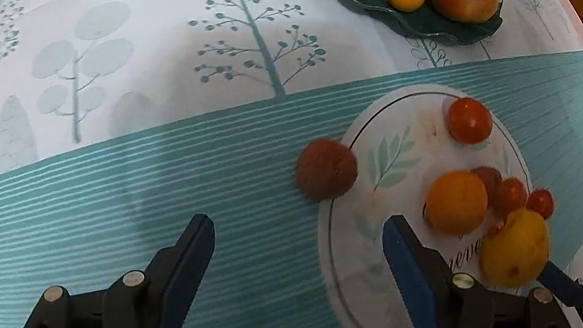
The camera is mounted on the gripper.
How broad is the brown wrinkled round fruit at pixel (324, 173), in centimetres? 3.1cm
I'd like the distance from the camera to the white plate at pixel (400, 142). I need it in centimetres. 18.7cm
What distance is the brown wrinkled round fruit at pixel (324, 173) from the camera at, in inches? 5.7in
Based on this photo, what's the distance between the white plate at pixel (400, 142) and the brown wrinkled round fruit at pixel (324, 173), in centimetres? 7.0cm
